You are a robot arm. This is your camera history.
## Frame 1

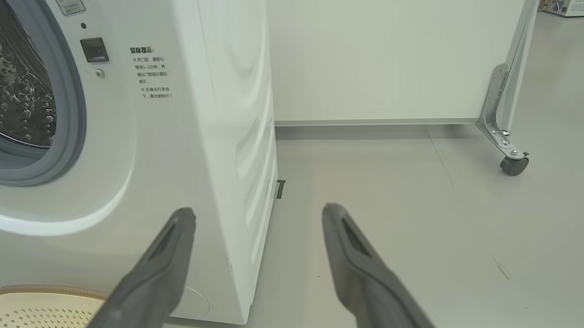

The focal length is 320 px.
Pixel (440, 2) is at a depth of 0.769 m.
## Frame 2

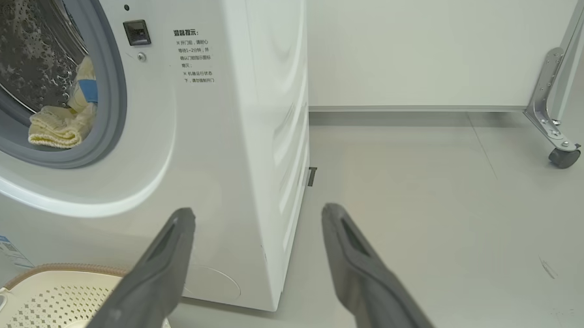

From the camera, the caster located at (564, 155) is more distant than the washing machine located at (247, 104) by 0.466 m.
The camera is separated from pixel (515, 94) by 0.865 m.
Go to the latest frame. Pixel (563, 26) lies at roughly 0.769 m from the camera.
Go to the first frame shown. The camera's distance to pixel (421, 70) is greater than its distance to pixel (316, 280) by 0.252 m.
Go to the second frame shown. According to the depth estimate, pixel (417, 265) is 0.605 m from the camera.
